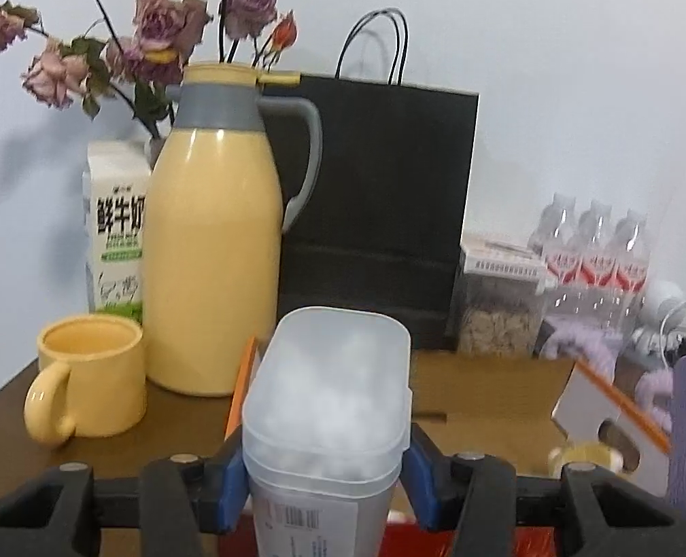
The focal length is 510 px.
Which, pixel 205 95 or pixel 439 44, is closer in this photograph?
pixel 205 95

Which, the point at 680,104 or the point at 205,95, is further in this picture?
the point at 680,104

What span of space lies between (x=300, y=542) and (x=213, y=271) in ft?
1.132

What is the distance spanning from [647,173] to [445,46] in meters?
0.357

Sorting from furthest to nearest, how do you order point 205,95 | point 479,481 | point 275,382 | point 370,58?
point 370,58 → point 205,95 → point 275,382 → point 479,481

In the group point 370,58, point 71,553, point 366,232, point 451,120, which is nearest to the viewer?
point 71,553

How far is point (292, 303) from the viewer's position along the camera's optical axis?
1.986 feet

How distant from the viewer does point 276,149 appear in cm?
57.1

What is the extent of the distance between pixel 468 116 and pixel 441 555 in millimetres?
451

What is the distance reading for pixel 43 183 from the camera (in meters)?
0.677

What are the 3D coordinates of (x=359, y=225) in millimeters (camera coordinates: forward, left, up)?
(585, -20, 61)

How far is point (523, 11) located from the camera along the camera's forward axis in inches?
23.92

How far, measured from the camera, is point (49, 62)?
41.4 centimetres

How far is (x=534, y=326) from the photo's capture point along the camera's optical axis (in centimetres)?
58.8

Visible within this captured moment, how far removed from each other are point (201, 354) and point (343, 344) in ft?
1.140

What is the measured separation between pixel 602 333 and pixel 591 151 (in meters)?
0.264

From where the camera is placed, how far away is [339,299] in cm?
60.2

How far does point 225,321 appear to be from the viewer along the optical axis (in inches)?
18.08

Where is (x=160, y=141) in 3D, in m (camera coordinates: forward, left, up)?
(0.553, 0.211, 0.162)

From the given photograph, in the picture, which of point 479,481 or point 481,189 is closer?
point 479,481

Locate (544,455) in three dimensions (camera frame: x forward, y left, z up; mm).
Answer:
(426, -189, -162)

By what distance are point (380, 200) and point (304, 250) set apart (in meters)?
0.105

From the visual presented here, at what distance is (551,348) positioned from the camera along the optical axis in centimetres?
53.9
